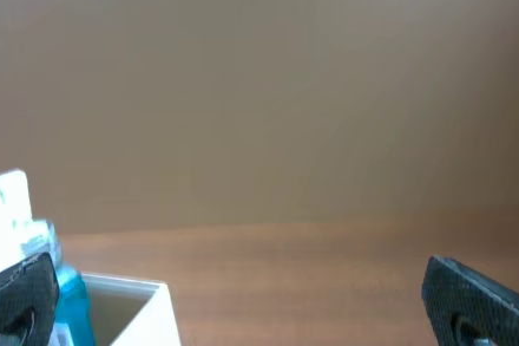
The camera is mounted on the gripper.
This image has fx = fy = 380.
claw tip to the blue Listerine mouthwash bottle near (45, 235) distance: 11.3 inches
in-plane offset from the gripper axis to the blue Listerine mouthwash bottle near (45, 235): left 6.8 inches, then down 5.5 inches
